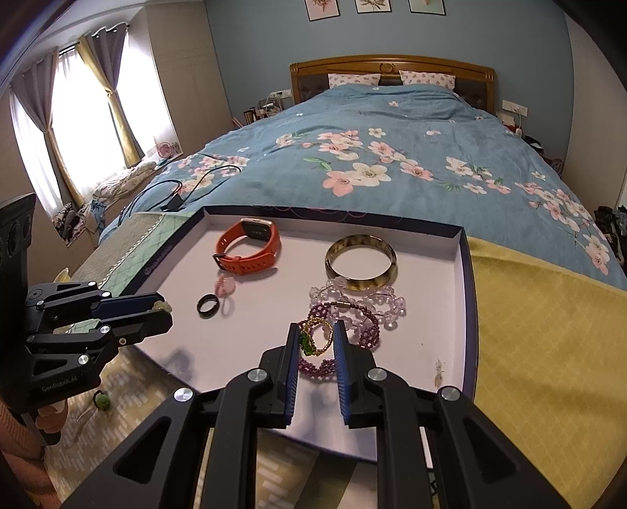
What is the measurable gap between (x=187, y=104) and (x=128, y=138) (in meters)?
0.696

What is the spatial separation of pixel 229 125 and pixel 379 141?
8.159 feet

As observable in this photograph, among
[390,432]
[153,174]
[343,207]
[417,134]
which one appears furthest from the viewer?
[153,174]

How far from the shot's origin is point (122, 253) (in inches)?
11.98

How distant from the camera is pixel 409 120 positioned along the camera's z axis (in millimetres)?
916

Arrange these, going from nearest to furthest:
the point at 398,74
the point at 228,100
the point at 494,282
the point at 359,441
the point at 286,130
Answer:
the point at 359,441 → the point at 494,282 → the point at 286,130 → the point at 398,74 → the point at 228,100

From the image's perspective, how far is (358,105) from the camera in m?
1.076

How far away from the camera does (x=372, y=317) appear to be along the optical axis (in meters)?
0.158

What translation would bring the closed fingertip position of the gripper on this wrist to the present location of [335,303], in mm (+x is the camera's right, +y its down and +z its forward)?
(14, -13, 42)

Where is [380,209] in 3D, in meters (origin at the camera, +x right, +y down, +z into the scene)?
(0.111, -0.105, 0.388)

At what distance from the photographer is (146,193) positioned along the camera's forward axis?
2.446 ft

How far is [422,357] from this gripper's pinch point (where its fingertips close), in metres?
0.075

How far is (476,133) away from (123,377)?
1.311 m

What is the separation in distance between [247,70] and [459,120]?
86.11 inches

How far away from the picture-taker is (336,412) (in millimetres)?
127

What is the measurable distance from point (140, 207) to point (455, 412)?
0.989 m

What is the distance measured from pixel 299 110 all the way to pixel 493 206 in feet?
4.417

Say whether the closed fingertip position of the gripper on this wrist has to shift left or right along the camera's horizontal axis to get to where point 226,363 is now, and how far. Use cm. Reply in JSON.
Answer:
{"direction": "left", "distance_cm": 6.6}

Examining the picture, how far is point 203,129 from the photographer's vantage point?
207.6 cm

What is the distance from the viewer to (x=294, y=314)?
0.597 ft

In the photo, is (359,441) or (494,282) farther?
(494,282)

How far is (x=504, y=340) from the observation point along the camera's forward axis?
0.132m

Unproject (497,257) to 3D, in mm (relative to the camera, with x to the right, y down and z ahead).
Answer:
(170, -13, 178)

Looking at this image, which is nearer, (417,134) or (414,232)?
(414,232)

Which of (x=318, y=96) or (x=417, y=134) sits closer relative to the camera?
(x=417, y=134)

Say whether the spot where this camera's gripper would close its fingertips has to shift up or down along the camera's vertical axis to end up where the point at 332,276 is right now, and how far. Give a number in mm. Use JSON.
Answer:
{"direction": "up", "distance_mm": 32}

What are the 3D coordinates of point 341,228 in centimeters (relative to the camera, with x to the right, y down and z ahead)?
(2.6, -4.1, 22.7)
